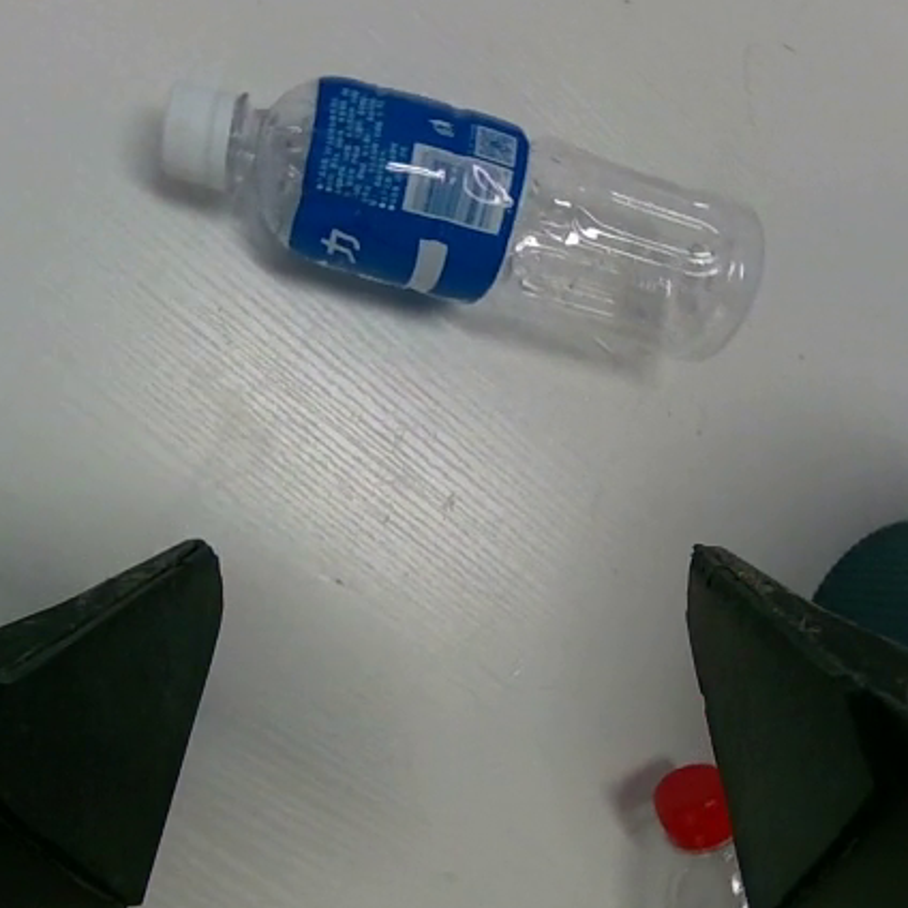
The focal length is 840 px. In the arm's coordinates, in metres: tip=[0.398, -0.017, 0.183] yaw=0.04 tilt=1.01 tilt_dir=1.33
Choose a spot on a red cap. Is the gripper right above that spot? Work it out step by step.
Red cap: at (690, 797)
Where the gripper would land: (281, 544)
Gap right in the picture: about 0.147 m
Gap up in the picture: about -0.096 m
Picture right, in the arm's axes = (cos(yaw), sin(yaw)) = (cos(0.04), sin(0.04)) = (0.999, 0.040)
Picture up, in the arm's axes = (-sin(yaw), cos(yaw)) = (-0.040, 0.999)
Move = gap right * picture right + gap up * picture up = 0.147 * (0.999, 0.040) + (-0.096) * (-0.040, 0.999) = (0.151, -0.090) m
Target = tip + move = (0.398, -0.017) + (0.151, -0.090) = (0.549, -0.107) m
Distance to move = sqrt(0.151^2 + (-0.090)^2) = 0.176 m
Lined up (within 0.02 m)? 0.176 >= 0.02, so no
